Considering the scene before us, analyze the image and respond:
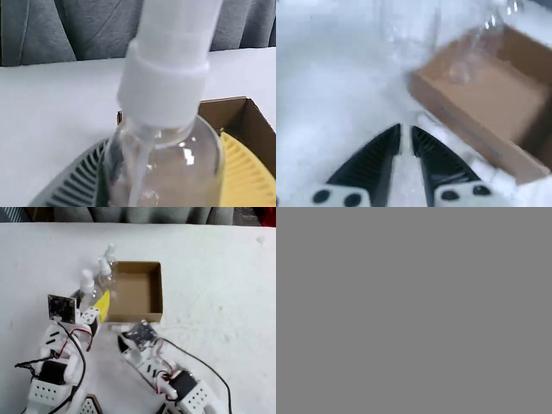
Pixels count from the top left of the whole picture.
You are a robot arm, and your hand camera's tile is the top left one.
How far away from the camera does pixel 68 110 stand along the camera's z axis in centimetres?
38.0

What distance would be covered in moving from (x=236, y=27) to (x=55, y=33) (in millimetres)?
303

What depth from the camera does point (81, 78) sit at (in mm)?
430

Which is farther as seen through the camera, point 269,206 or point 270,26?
point 270,26

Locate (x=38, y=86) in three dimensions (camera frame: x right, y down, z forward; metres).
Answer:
(-0.140, -0.024, 0.412)

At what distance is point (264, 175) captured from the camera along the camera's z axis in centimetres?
12.7

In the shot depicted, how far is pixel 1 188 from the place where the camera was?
0.974 feet

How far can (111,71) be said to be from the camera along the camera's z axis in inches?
17.58

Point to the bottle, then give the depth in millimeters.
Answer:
[164,168], 121 millimeters

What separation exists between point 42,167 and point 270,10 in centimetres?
44.0

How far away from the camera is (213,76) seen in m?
0.445

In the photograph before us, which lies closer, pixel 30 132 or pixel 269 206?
pixel 269 206

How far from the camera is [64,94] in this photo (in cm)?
40.4

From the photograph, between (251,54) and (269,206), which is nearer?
(269,206)

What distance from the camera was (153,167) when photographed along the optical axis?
0.399 ft

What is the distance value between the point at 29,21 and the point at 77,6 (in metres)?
0.075

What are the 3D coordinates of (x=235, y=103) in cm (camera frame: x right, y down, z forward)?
(11.2, 0.0, 32.1)

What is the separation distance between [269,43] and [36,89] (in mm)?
429
